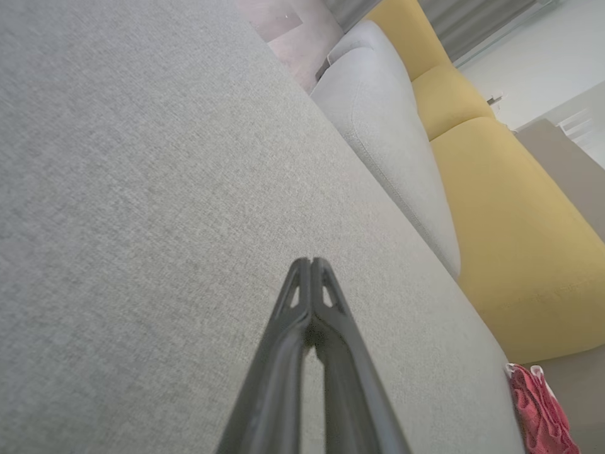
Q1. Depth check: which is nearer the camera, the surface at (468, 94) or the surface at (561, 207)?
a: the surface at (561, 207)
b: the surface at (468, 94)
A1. a

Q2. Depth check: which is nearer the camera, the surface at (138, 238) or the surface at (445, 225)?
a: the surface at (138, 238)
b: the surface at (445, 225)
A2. a

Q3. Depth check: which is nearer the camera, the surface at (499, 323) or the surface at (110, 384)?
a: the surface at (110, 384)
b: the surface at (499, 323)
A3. a

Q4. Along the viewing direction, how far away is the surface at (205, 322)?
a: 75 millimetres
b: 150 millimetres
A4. b

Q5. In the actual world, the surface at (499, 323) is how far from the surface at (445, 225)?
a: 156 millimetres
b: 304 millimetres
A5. b

